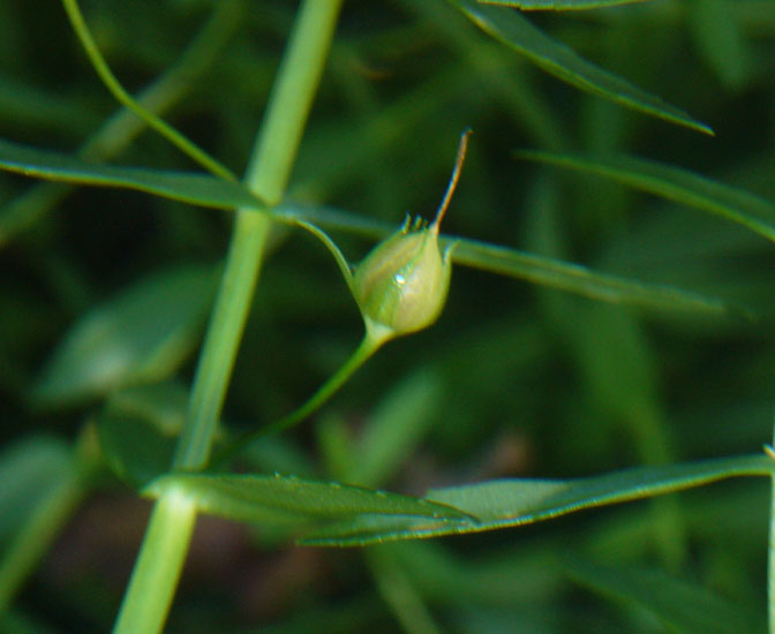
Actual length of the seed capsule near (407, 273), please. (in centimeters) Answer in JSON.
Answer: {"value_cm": 1.0}
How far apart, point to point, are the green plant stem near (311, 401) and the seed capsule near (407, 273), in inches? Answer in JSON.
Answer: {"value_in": 0.3}
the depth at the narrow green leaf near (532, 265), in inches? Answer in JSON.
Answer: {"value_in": 3.4}
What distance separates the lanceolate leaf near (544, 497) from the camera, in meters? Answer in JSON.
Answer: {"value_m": 0.072}
